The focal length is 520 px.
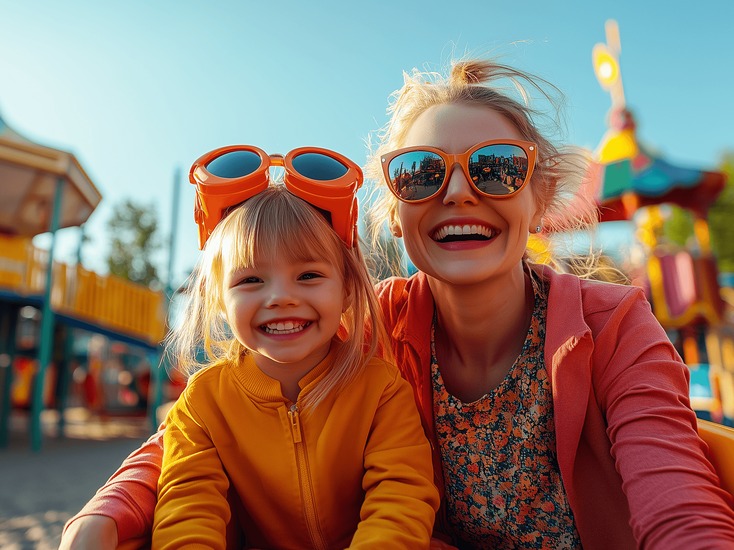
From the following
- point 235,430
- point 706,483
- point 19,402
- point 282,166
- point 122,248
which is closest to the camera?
point 706,483

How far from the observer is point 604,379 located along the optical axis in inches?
53.2

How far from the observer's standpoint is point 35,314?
11146mm

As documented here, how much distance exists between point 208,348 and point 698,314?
919 centimetres

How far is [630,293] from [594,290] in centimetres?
9

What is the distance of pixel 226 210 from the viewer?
1559mm

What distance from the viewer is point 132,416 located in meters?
12.3

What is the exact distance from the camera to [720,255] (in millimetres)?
24588

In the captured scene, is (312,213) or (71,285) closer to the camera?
(312,213)

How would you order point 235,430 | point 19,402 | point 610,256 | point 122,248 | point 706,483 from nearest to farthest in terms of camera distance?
point 706,483 < point 235,430 < point 610,256 < point 19,402 < point 122,248

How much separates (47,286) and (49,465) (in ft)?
10.4

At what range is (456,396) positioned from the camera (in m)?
1.60

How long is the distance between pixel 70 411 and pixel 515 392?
18.7 m

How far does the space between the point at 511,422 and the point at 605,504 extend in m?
0.29

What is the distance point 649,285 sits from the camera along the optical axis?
30.8 ft

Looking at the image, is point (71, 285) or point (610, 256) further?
point (71, 285)

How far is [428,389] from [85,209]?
1075 centimetres

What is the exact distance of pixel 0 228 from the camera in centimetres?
1120

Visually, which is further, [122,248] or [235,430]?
[122,248]

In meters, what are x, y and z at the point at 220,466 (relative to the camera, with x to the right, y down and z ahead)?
(-0.39, 0.51, 1.39)

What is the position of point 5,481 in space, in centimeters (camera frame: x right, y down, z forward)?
(-397, 227, 556)

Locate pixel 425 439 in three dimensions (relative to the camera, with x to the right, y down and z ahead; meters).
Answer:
(0.16, 0.46, 1.46)

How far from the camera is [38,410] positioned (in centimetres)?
821
